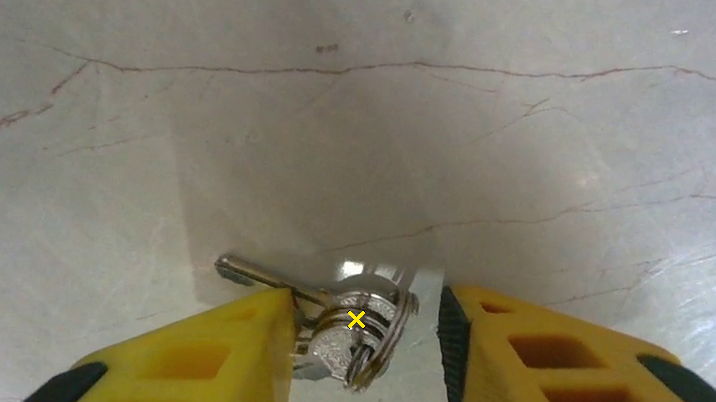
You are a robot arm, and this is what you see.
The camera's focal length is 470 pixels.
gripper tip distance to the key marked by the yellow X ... 0.3 cm
